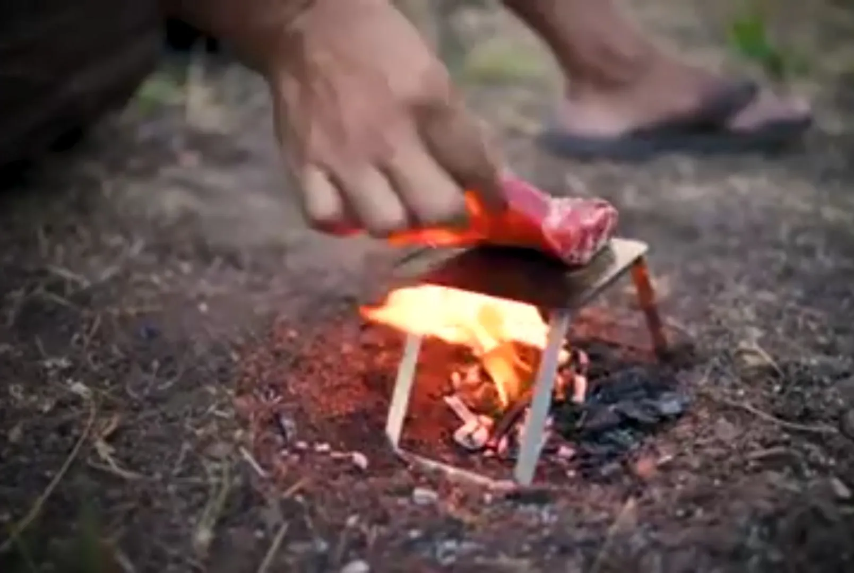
The width across the piece of raw meat works out to 0.04 metres.
Measured point to point, the twig stove near (549,302) and the piece of raw meat near (530,224) are 0.06 metres apart.
In this photo, of the twig stove and the dark flip-flop, the one closer to the camera is the twig stove.
